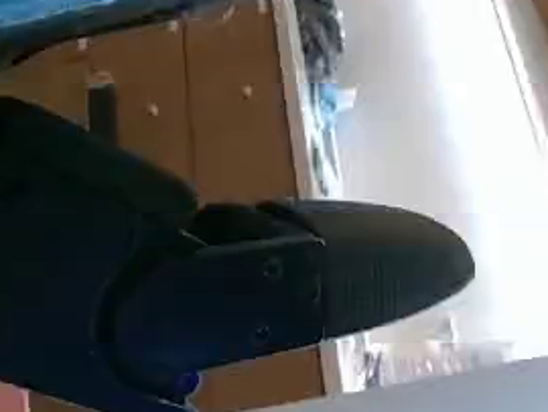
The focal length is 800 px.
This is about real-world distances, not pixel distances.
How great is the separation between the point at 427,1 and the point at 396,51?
21.4 cm

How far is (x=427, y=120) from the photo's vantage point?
2348 millimetres

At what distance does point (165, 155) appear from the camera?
7.102 ft

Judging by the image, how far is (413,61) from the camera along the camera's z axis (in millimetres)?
2453

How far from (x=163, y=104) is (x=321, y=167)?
0.475 meters

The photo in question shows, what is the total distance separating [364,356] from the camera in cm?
204.5

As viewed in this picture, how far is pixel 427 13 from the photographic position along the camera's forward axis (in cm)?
251.6

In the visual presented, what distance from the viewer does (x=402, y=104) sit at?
2.396 metres

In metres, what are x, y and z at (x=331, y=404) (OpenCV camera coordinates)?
(0.080, 0.267, 1.092)

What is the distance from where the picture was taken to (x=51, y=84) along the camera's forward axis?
79.43 inches

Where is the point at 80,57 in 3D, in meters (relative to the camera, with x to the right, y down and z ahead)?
(-0.573, -0.443, 2.389)

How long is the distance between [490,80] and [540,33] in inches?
12.23

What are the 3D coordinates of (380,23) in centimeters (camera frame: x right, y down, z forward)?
(34.9, -59.7, 255.3)

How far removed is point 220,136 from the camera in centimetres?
215.5

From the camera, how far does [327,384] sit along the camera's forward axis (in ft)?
5.677
